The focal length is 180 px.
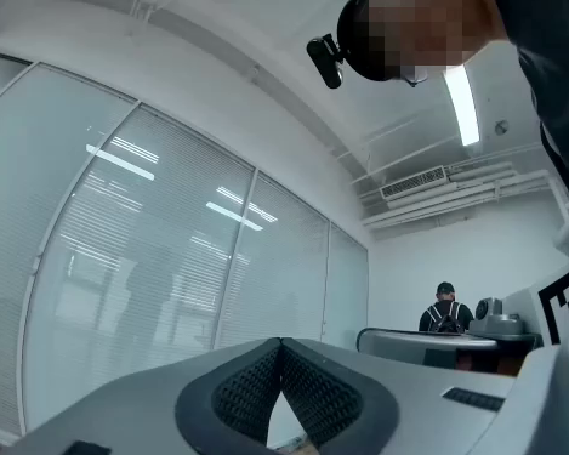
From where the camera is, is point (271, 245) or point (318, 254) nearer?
point (271, 245)

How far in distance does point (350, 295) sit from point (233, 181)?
168.8 cm

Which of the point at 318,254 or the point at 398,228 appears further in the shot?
the point at 398,228

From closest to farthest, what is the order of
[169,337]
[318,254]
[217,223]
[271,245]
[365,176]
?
1. [169,337]
2. [217,223]
3. [271,245]
4. [318,254]
5. [365,176]

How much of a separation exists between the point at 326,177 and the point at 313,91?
37.59 inches

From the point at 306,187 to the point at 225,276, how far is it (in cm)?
118.6

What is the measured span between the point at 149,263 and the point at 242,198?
0.73 metres

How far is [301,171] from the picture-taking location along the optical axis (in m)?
1.82

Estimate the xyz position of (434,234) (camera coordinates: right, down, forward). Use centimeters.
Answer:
(208.3, 4.6, 214.8)

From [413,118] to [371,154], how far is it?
2.206ft

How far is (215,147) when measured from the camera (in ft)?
3.99

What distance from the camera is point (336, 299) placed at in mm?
1734

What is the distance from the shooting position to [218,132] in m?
1.26

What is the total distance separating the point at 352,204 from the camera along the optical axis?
2.46 meters

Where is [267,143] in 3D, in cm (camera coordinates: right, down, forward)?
(-14.7, -75.1, 158.7)

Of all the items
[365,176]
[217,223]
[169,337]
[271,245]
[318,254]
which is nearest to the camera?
[169,337]

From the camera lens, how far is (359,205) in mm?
2628

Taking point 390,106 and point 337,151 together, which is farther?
point 337,151

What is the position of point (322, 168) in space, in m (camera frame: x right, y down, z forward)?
(0.442, -0.707, 2.130)

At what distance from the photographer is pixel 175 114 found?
1.03 m

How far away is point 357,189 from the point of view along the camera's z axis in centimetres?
268.8

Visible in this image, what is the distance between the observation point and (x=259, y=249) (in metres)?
1.27

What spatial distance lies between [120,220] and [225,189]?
654 mm
